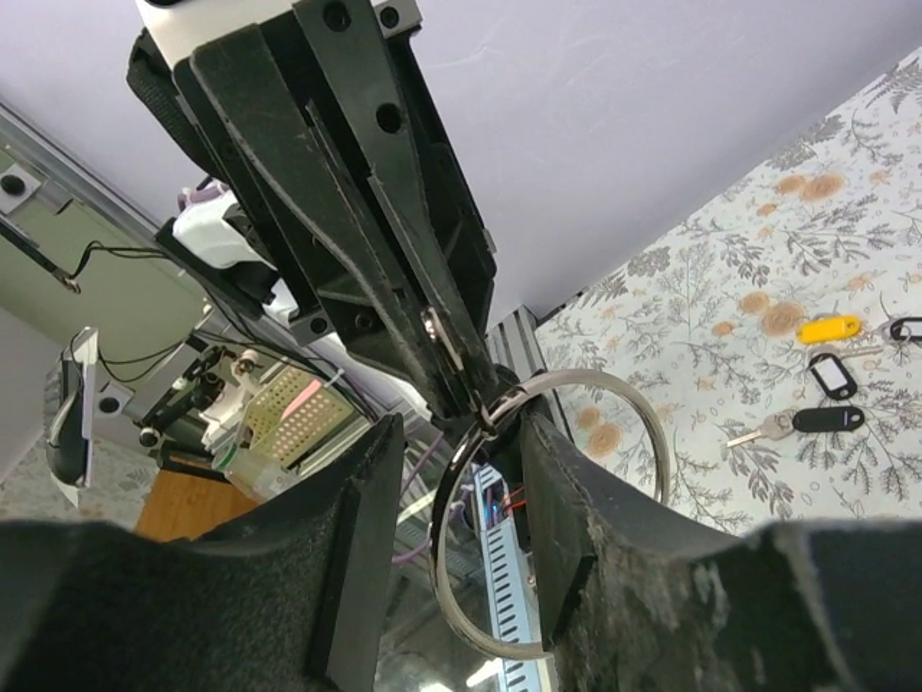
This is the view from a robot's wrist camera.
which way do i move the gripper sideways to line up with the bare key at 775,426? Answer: Right
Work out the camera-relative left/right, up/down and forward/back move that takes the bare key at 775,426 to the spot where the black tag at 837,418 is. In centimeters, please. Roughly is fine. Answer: Right by 3 centimeters, up by 1 centimeter, back by 3 centimeters
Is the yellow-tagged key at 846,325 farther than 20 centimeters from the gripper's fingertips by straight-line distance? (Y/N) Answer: Y
